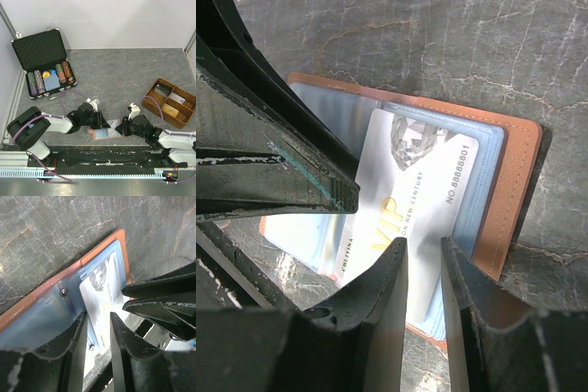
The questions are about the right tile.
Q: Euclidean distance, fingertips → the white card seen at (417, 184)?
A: 0.027 metres
